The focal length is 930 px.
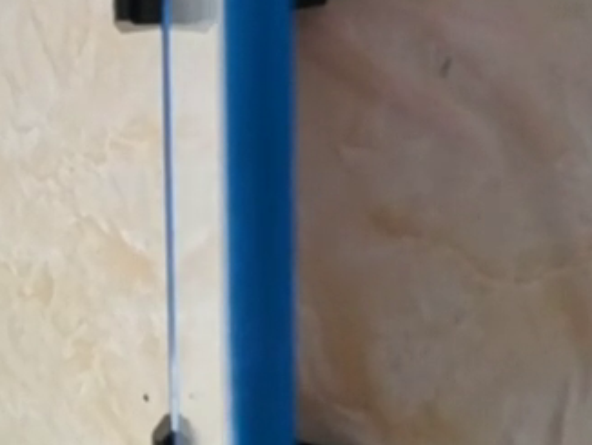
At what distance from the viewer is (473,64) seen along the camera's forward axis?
22.7cm

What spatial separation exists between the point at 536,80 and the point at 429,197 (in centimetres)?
4.5

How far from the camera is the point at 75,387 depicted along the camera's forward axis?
39.3 centimetres

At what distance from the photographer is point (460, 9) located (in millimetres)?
227

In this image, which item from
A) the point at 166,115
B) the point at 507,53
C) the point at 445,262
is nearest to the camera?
the point at 507,53

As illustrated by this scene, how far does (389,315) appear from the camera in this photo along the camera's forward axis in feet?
0.854

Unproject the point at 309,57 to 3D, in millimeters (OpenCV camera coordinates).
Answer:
(4, -48, 266)

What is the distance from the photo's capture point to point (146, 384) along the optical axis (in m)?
0.353

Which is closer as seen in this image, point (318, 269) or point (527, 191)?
point (527, 191)

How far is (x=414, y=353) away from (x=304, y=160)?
0.065 metres

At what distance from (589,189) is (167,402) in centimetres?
19.2

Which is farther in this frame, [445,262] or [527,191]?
[445,262]

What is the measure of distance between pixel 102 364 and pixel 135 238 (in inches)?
2.50

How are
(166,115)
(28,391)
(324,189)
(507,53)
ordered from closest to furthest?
(507,53) < (324,189) < (166,115) < (28,391)

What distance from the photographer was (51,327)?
1.311 feet

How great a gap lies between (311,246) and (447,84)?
70 millimetres

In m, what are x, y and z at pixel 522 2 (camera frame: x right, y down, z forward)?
(0.054, -0.052, 0.214)

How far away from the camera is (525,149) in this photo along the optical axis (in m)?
0.221

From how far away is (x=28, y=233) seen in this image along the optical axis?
402 mm

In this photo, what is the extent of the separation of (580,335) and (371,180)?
7.2cm

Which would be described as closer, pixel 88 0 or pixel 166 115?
pixel 166 115

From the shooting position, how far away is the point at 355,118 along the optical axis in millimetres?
258

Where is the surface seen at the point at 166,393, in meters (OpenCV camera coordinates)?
(-0.048, 0.064, 0.344)
